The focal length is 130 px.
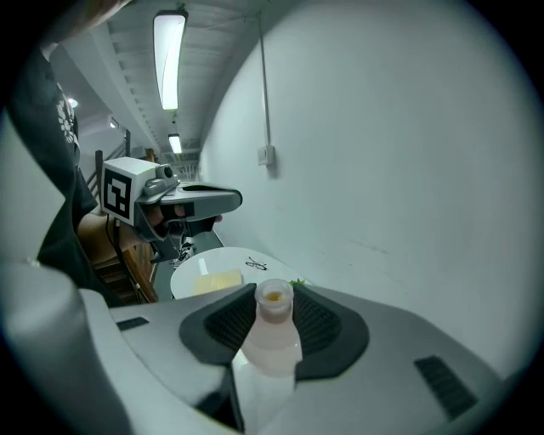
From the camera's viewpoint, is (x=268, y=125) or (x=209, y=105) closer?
(x=268, y=125)

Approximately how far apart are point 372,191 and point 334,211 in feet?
0.437

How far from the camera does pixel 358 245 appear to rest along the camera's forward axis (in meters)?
0.342

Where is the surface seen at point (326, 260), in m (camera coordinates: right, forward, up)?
(0.205, 0.452, -0.158)

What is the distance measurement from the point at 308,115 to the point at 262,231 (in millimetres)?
679

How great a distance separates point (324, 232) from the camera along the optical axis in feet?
1.447

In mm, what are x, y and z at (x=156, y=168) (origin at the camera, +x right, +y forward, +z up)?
(-156, 131, 68)

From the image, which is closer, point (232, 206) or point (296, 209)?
point (232, 206)

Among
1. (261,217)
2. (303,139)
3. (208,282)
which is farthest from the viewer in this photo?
(261,217)

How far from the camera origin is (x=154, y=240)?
0.460 feet

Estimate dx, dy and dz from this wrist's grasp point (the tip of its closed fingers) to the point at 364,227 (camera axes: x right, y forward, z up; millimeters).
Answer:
(267, 212, 29)

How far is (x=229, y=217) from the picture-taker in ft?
4.977

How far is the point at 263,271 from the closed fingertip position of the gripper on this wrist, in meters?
0.588

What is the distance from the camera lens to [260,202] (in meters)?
0.780

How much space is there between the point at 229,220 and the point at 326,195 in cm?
131.4

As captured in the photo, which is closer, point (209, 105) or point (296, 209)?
point (296, 209)

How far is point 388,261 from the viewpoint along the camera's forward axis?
27.1cm

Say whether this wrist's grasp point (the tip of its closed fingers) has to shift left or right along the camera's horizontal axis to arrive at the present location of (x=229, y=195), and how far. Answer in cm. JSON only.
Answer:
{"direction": "left", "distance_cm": 4.6}

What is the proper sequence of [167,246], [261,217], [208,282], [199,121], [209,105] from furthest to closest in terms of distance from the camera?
[199,121], [209,105], [261,217], [208,282], [167,246]

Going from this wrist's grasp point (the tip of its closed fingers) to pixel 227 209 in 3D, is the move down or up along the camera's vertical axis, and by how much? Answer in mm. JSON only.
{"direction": "up", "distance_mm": 65}

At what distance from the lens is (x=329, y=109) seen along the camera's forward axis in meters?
0.307

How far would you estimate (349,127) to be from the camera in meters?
0.281

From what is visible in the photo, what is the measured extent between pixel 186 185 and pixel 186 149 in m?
3.964

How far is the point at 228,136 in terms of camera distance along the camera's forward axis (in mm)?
1027

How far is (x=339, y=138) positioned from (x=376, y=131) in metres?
0.109

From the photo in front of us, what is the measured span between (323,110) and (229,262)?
864 millimetres

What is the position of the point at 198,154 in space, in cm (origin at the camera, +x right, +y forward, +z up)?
(-229.6, 340.9, 200.5)
